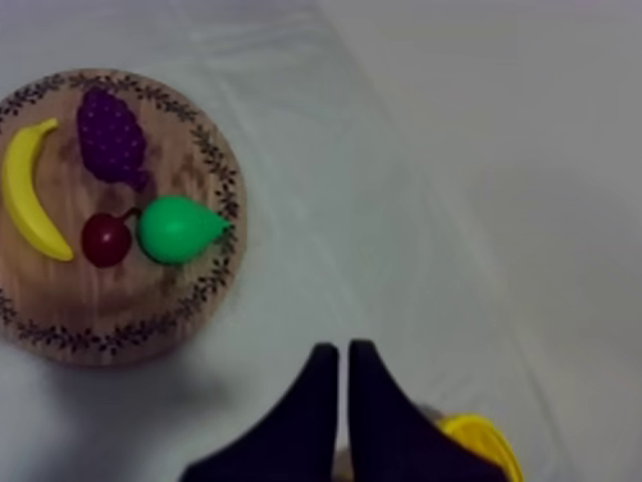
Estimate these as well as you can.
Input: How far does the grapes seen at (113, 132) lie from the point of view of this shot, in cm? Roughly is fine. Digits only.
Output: 43
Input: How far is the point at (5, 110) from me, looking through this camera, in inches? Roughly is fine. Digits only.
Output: 17
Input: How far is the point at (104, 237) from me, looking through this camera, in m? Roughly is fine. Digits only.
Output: 0.40
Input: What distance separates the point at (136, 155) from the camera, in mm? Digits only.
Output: 438
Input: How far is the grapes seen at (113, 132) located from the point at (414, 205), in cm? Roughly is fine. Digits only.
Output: 37
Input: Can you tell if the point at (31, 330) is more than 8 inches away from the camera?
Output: Yes.
